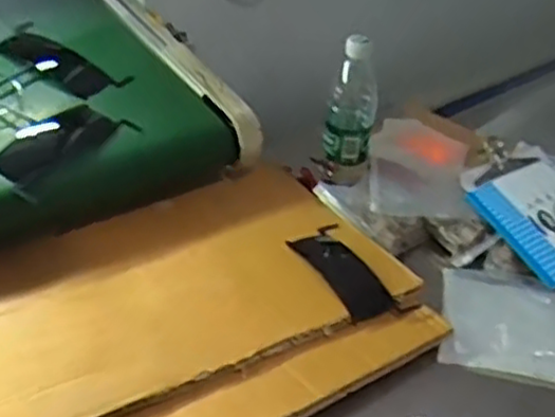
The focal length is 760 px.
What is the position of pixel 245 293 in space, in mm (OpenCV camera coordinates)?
(-34, 91, 816)

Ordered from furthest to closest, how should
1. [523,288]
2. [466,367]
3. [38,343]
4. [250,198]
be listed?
1. [250,198]
2. [523,288]
3. [466,367]
4. [38,343]

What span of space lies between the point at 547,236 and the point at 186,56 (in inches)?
21.02

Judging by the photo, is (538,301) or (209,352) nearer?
(209,352)

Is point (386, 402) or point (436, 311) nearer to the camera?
point (386, 402)

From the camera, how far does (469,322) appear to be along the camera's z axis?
2.672ft

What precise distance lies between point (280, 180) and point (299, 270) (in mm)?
179

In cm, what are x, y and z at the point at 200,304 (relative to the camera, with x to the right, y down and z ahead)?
(-7.9, 9.9, 78.3)

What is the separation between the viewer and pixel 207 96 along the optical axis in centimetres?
99.2

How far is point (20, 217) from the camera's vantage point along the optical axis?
812 mm

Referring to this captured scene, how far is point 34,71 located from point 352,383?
1.804ft

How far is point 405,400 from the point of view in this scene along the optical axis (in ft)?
2.496

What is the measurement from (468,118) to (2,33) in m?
1.778

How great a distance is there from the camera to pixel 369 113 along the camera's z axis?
3.324 feet

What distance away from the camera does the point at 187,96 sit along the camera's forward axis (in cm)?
101.9

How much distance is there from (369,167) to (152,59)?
338 mm

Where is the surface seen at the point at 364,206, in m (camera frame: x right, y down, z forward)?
(0.110, -0.002, 0.954)

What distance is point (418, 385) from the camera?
2.546ft

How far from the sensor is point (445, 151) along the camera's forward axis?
1.104 metres

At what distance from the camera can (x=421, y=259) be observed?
3.032 feet

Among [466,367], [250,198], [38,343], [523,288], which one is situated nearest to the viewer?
[38,343]

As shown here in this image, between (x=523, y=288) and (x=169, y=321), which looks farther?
(x=523, y=288)

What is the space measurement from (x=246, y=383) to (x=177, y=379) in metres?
0.065
